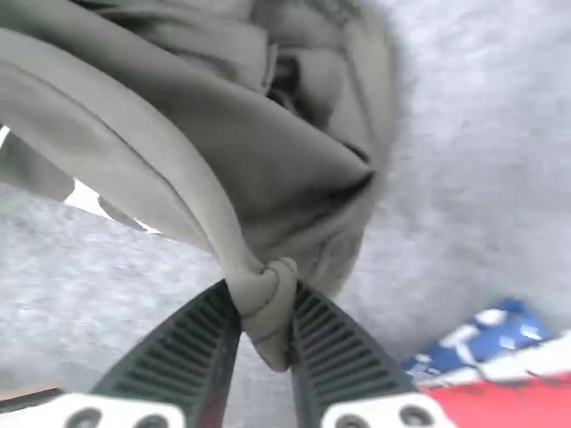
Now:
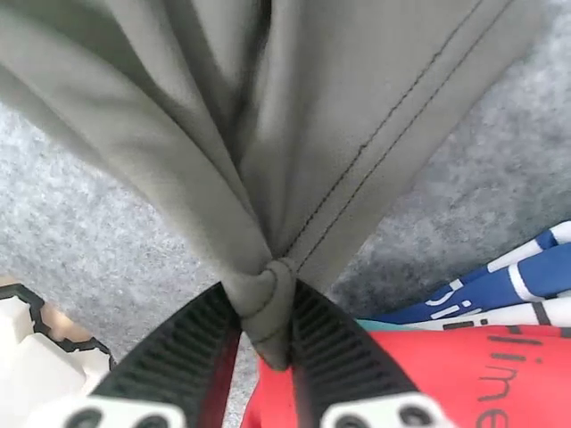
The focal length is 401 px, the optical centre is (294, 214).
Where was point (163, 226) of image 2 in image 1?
hidden
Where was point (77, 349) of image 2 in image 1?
out of view
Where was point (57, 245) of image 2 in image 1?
[110, 351]
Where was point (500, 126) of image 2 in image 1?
[447, 254]
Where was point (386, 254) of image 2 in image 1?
[377, 340]
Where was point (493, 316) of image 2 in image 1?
[455, 380]
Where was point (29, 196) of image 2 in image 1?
[97, 311]
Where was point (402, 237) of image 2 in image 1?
[388, 327]
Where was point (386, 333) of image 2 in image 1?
hidden
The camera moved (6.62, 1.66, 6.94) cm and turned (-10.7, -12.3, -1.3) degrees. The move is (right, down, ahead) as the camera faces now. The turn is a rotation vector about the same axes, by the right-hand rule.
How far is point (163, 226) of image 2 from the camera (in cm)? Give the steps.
Same point in image 1: hidden, so can't triangulate
Depth ≈ 19.7 cm
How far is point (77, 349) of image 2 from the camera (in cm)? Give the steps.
Same point in image 1: out of view, so can't triangulate
Depth ≈ 25.3 cm
